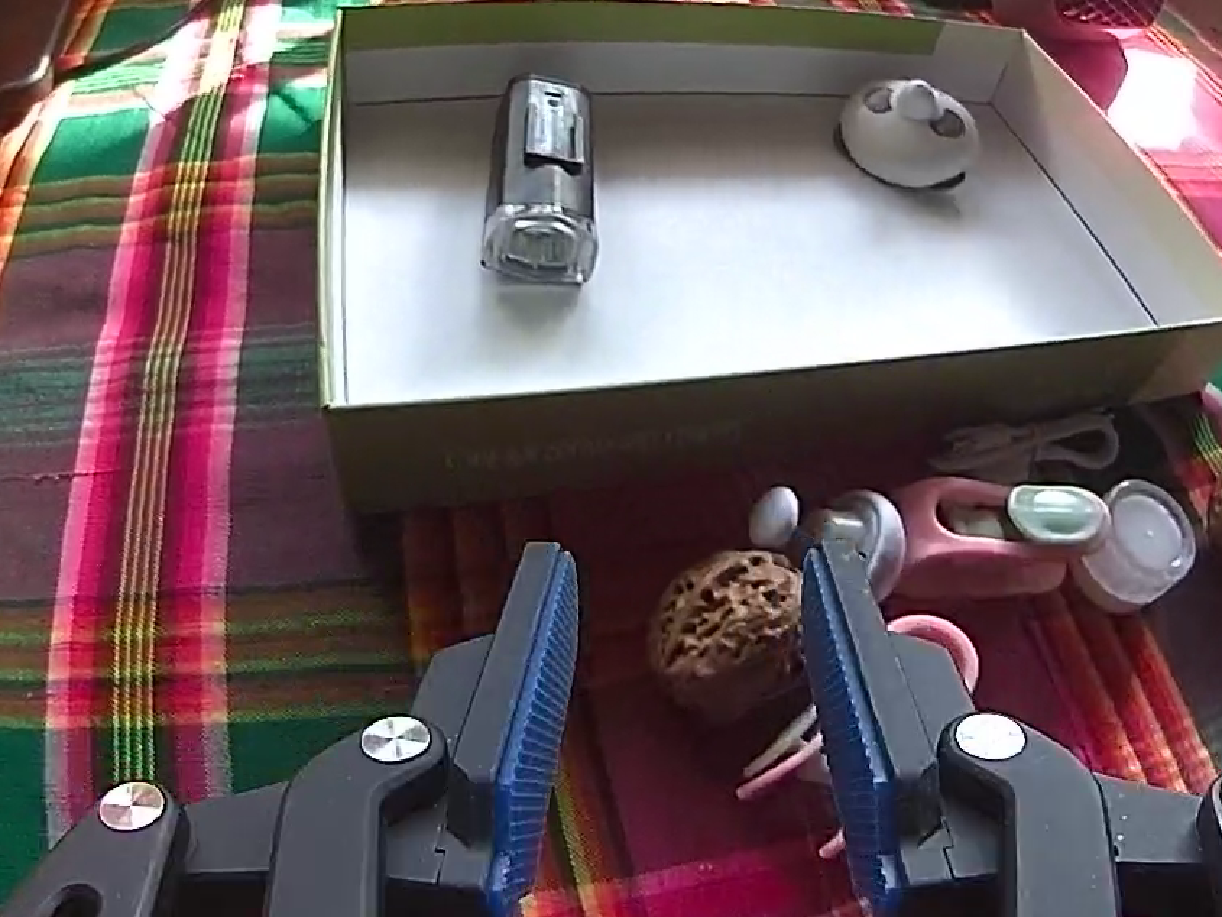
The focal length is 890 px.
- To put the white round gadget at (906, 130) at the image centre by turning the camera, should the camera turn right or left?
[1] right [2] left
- 1
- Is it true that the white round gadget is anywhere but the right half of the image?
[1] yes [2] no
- 2
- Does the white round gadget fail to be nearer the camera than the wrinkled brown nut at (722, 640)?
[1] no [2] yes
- 2
